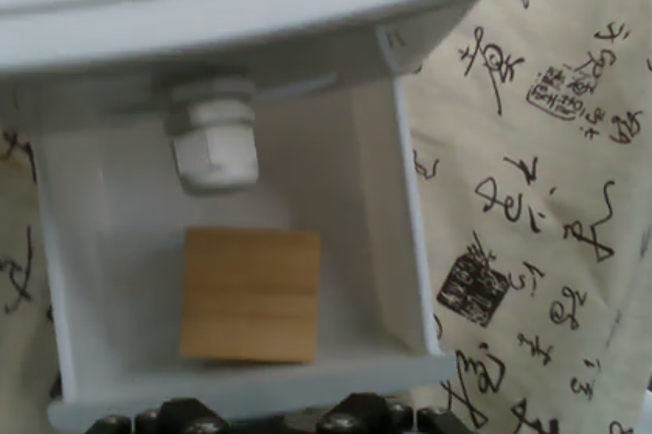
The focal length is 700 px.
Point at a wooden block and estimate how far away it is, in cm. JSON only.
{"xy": [252, 267], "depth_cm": 31.3}
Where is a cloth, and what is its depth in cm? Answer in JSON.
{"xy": [562, 93], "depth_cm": 38.8}
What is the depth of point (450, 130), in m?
0.383
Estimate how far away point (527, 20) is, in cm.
38.9
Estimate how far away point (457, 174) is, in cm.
38.0
